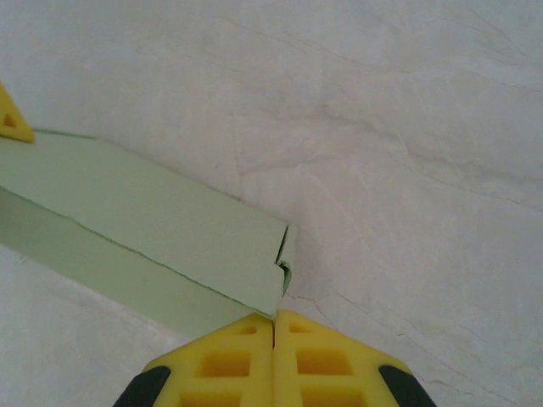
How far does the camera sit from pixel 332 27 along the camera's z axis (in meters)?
0.226

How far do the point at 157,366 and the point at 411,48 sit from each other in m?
0.240

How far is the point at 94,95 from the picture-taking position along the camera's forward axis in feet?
0.768

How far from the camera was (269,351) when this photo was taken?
0.069 meters

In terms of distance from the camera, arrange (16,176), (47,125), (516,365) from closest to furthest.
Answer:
(16,176), (516,365), (47,125)

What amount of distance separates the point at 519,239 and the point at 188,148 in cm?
22.6

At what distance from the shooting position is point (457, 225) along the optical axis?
0.216m

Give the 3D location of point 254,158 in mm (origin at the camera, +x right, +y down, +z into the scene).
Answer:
(-9, -31, 225)

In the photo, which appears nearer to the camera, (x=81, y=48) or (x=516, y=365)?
(x=516, y=365)

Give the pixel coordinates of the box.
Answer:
[144,220]

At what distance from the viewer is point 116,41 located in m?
0.235

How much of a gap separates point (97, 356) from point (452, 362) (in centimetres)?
23.5

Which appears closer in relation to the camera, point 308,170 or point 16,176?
point 16,176

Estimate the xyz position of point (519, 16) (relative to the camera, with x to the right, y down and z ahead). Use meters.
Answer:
(0.167, -0.125, 0.219)

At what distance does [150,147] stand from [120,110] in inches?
1.36

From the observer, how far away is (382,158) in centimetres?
22.0

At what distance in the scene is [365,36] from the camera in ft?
0.737

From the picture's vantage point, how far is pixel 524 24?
21.9 cm
